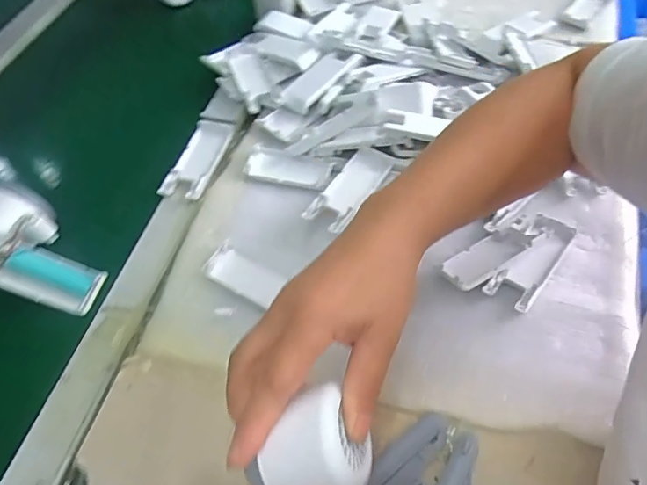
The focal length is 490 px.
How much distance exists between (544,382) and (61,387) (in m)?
0.379

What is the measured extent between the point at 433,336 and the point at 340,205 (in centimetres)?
14.5

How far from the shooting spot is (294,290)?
0.272 meters

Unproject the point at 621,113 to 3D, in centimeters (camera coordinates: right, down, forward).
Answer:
(16.4, -7.1, 26.3)

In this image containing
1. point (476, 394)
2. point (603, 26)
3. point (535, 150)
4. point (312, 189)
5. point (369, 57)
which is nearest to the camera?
point (535, 150)

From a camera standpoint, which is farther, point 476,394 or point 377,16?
point 377,16

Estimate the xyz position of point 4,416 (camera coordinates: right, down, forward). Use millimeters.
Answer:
(-420, 230, 670)

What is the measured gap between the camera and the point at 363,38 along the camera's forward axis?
1.939 feet

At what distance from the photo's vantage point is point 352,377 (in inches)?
10.08

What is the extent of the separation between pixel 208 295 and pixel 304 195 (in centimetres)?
13.8

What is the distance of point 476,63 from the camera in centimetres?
55.8

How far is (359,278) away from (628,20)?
0.693 m

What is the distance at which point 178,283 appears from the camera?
43.2cm

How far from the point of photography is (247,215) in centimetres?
47.6

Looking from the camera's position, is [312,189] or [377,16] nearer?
[312,189]

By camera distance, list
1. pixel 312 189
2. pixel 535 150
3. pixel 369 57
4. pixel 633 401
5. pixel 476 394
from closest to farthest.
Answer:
pixel 633 401 → pixel 535 150 → pixel 476 394 → pixel 312 189 → pixel 369 57

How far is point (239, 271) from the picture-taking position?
436 millimetres

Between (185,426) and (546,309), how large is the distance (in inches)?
11.79

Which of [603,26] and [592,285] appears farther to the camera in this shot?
[603,26]

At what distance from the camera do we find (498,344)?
1.291 ft

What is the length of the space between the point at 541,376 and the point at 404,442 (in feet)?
0.400

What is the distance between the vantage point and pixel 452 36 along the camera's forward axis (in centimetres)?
58.6

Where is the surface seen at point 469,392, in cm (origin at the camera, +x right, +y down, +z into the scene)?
(11.3, 11.6, 37.4)
